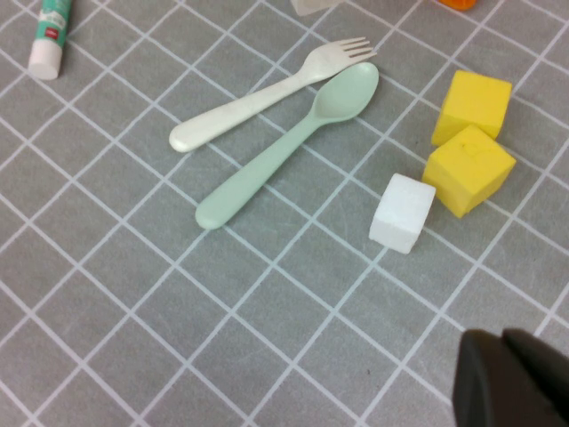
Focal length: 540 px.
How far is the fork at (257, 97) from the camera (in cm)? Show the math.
Actual size: about 16.1 cm
Opposite edges: (170, 143), (366, 41)
Apparent size = sqrt((366 - 170)^2 + (143 - 41)^2) = 221 px
Depth = focal length * actual size / apparent size = 540 * 16.1 / 221 = 39.3 cm
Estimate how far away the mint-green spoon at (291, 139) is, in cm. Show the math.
Actual size: about 16.1 cm
Opposite edges: (196, 218), (376, 70)
Apparent size = sqrt((376 - 196)^2 + (218 - 70)^2) = 233 px
Depth = focal length * actual size / apparent size = 540 * 16.1 / 233 = 37.3 cm
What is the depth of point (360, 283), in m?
0.332
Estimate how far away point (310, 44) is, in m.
0.400
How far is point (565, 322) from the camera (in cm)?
31.9
